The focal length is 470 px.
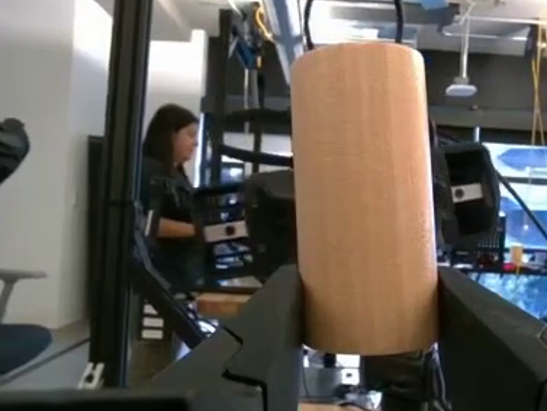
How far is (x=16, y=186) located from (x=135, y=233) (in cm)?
344.7

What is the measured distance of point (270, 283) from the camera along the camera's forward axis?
0.313 feet

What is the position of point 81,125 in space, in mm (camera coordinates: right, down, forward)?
(-1431, -603, 3767)

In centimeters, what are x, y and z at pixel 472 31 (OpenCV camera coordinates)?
(170.5, -149.7, 385.5)

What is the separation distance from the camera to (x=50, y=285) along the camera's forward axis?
356.1 centimetres

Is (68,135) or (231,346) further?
(68,135)

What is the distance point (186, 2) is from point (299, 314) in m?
3.981

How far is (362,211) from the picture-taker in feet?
0.298

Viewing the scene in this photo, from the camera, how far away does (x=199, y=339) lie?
0.586 m

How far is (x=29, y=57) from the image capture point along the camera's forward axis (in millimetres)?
3670

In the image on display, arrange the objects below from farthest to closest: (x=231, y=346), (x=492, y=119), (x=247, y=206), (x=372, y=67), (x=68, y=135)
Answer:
(x=492, y=119) > (x=68, y=135) > (x=247, y=206) > (x=372, y=67) > (x=231, y=346)

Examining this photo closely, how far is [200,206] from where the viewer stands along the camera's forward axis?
11.60 inches

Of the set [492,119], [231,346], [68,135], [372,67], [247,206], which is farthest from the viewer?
[492,119]

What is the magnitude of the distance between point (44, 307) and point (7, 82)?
165.4cm

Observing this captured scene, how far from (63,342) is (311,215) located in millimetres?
3771

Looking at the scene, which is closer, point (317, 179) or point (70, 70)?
point (317, 179)

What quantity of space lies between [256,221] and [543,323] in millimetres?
202

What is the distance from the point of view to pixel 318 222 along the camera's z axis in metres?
0.095

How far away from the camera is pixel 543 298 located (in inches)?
156.11

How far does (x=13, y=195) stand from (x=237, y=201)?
3805 millimetres

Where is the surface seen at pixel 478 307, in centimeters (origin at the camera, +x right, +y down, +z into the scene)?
(3.7, 1.8, 8.0)

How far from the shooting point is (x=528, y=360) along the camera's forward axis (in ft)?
0.201

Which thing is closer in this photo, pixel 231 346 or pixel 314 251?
pixel 231 346
